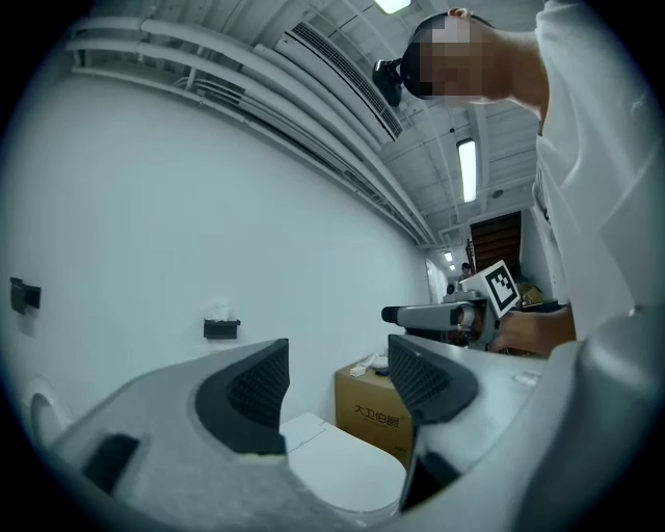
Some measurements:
Q1. Estimate the camera's range to the ceiling light strip near (467, 168). [metres] Round it.
A1. around 1.3 metres

Q2. Report the depth value at pixel (455, 147). [metres] Round it.
A2. around 1.4 metres

Q3. Any idea how far pixel (455, 147) is from the ceiling light strip near (467, 168)? [metres] Round it.
A3. around 0.4 metres

